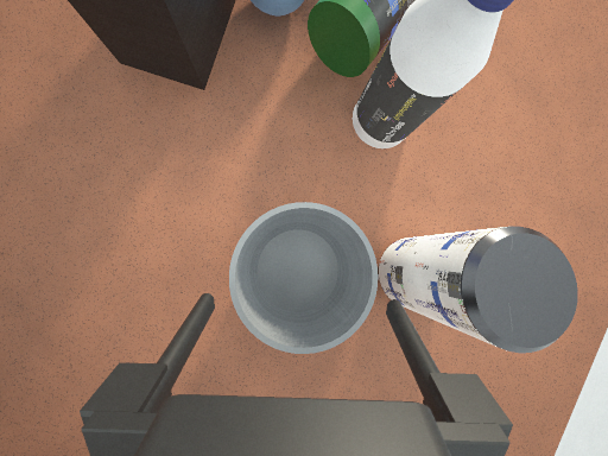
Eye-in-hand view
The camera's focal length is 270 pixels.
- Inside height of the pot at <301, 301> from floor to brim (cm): 6.2 centimetres
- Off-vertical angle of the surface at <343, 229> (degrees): 6°
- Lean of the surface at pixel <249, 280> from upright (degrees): 12°
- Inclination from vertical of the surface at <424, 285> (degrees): 0°
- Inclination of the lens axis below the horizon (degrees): 82°
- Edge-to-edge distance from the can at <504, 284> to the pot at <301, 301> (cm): 2.4 centimetres
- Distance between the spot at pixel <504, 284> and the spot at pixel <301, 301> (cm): 15.4 centimetres
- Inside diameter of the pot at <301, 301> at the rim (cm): 9.5 centimetres
